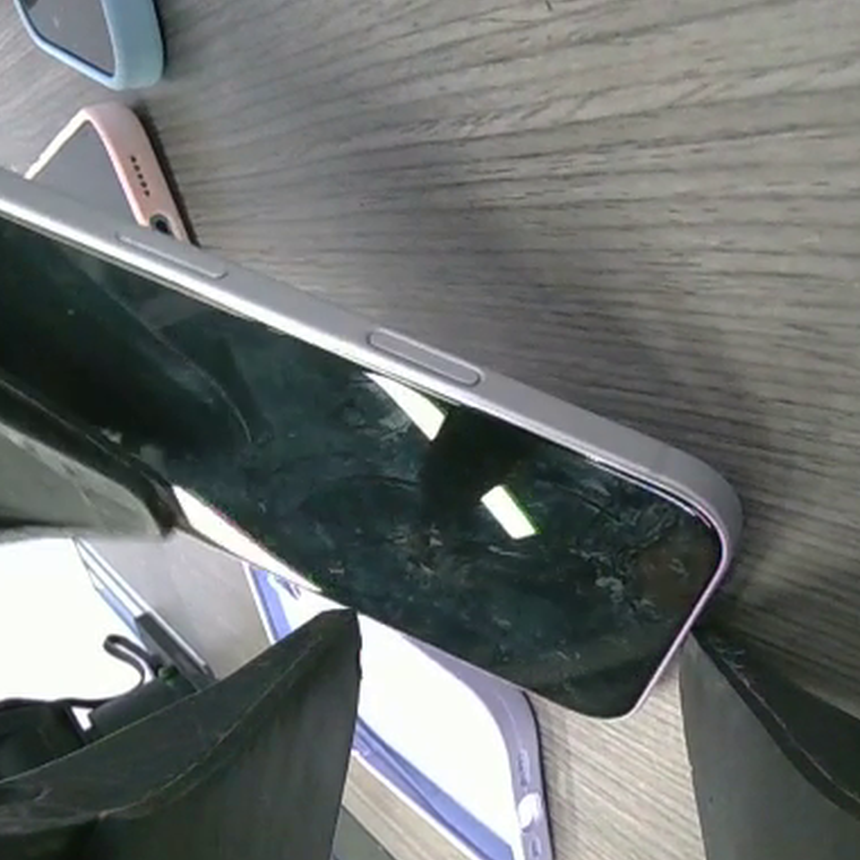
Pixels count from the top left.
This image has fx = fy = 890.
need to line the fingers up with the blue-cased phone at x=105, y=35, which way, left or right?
Left.
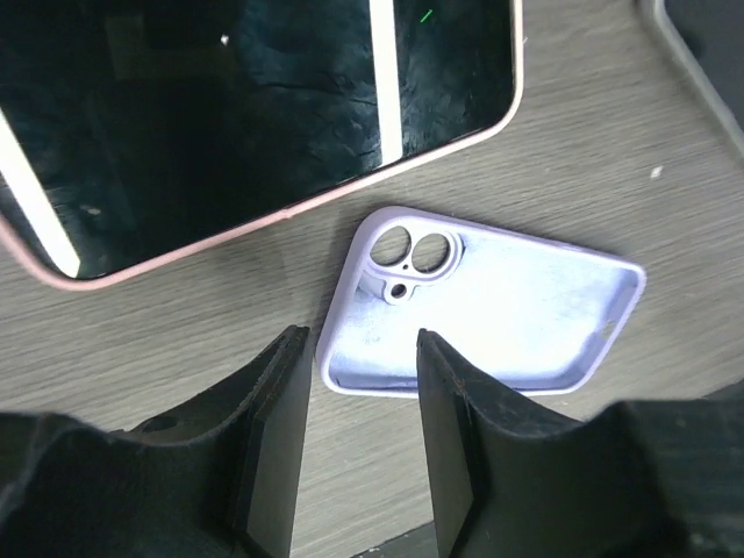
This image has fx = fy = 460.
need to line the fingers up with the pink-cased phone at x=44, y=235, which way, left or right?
Left.
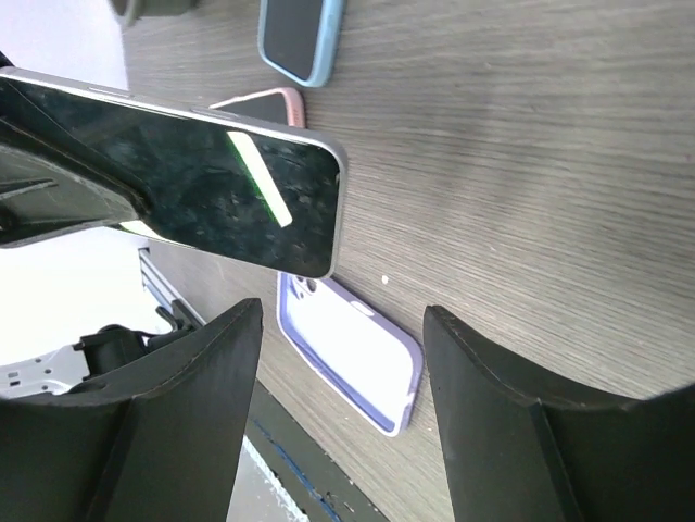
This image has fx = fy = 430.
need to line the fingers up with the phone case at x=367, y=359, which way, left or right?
Right.
